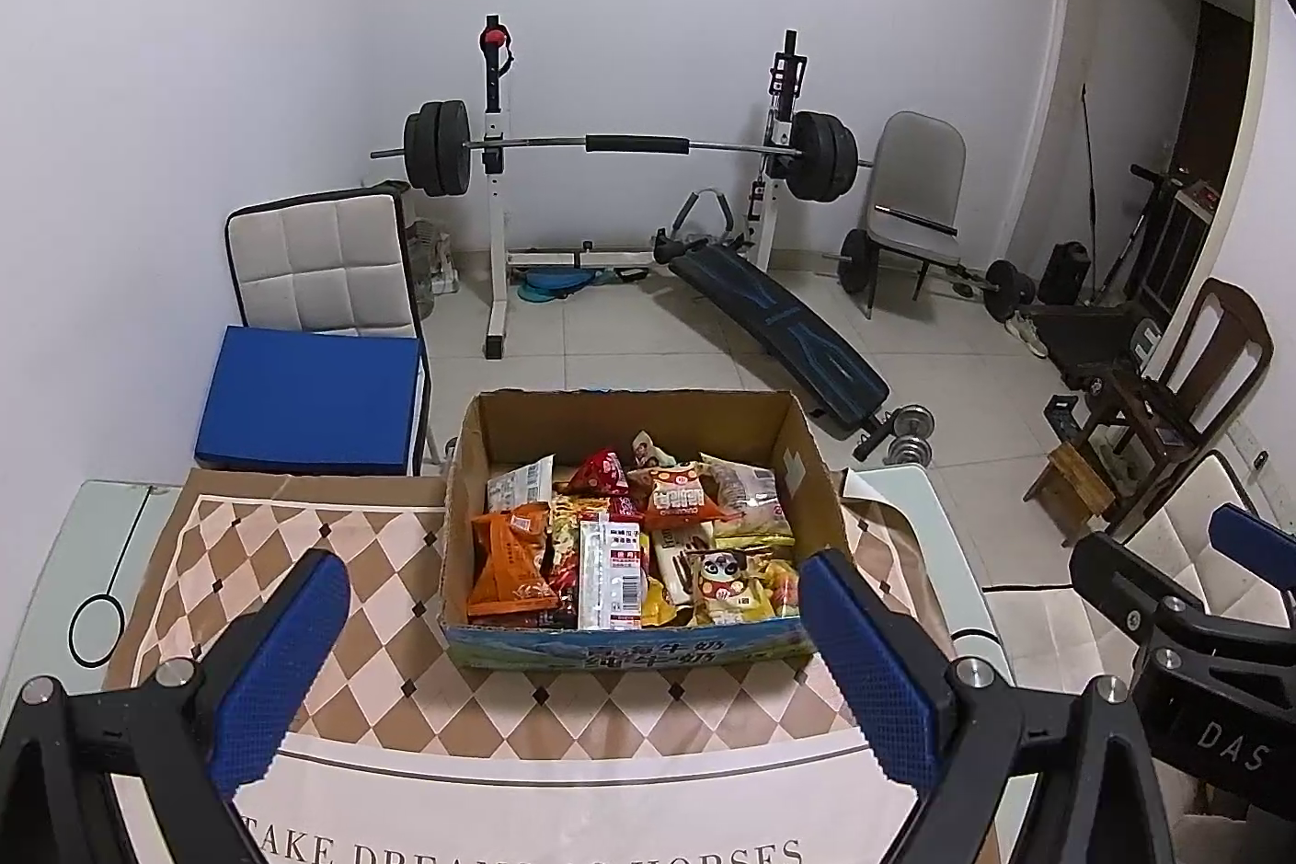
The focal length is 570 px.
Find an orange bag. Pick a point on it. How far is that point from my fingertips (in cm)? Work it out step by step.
Where the fingertips would meet: pixel (569, 534), depth ≈ 13.1 cm
Orange bag: pixel (512, 537), depth ≈ 46.5 cm
Forward = object depth − fingertip depth = 46.5 − 13.1 = 33.4 cm
Right of the fingertips ≈ -4.9 cm
Down from the fingertips ≈ 9.3 cm
Total distance = √(forward² + right² + down²) = √(33.4² + (-4.9)² + 9.3²) = 35.0 cm
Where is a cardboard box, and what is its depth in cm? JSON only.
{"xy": [508, 430], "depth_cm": 56.9}
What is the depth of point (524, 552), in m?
0.46
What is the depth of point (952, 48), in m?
1.80
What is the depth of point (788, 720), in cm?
40.1
